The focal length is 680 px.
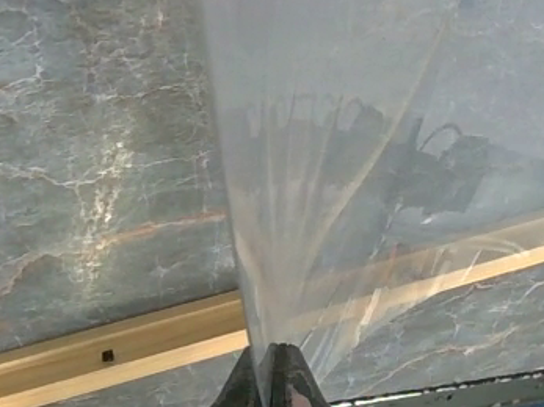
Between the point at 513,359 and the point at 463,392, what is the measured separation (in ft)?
0.137

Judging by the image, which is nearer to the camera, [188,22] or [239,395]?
[239,395]

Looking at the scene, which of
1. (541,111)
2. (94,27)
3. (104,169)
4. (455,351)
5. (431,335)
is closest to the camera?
(94,27)

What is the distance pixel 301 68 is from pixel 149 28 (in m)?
0.045

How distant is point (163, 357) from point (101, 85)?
123mm

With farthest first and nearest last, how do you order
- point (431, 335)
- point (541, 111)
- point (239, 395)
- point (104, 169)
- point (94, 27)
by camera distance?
point (431, 335) > point (541, 111) > point (104, 169) > point (94, 27) > point (239, 395)

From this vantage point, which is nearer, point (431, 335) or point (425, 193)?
point (425, 193)

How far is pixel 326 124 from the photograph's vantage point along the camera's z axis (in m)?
0.212

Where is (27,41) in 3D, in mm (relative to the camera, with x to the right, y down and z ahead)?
(-56, -37, 159)

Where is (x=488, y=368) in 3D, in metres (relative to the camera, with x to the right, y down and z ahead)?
(0.142, 0.109, 0.435)

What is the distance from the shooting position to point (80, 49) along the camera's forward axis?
6.52 inches

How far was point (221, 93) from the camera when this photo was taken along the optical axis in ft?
0.622

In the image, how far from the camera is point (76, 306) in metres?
0.240

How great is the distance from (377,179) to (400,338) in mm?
143

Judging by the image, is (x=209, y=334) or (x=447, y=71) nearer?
(x=447, y=71)

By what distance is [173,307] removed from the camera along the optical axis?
26.0 centimetres

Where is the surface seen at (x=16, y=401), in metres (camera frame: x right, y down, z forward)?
(-0.095, 0.074, 0.246)

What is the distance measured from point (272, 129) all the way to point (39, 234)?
0.253ft

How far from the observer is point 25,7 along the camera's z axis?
15.3 cm

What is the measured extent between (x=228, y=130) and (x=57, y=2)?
0.062m

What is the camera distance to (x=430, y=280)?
0.288 m

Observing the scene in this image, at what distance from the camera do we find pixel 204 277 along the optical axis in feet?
0.828

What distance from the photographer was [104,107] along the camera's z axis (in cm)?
18.0
